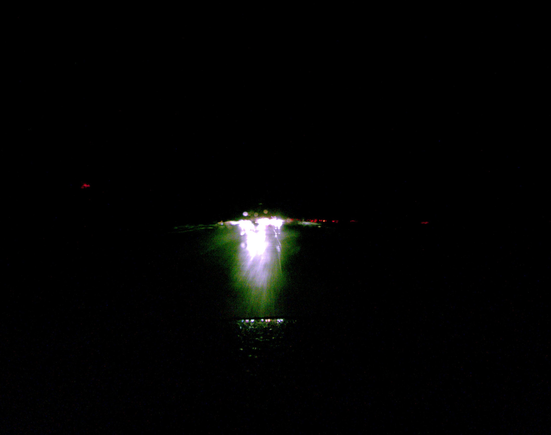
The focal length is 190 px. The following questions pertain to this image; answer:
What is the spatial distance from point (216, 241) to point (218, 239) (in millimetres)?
2394

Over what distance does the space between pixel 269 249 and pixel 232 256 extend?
222cm

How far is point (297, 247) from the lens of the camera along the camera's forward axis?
1111 cm

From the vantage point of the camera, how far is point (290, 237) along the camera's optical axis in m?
16.6

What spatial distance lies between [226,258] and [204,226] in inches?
1657

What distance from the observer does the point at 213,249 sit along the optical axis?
1149cm

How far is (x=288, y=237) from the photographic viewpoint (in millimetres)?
16707

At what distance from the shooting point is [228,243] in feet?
45.8

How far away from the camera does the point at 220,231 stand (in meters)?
28.7

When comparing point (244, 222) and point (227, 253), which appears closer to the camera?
point (227, 253)

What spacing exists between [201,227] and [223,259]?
39.5 meters

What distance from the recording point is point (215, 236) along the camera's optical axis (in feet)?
67.8

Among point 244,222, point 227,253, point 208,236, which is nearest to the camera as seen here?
point 227,253

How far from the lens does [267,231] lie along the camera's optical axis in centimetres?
2595

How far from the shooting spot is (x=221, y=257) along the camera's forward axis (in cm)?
880

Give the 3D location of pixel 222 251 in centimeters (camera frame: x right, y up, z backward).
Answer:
(-295, -173, -1059)

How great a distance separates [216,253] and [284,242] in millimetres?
4916

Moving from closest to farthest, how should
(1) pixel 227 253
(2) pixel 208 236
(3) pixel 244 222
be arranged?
(1) pixel 227 253, (2) pixel 208 236, (3) pixel 244 222

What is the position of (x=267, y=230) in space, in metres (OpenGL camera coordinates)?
(-1.33, -1.55, -28.73)

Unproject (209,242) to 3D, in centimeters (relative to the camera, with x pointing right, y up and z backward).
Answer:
(-520, -179, -1505)

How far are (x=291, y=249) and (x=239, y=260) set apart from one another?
10.7ft
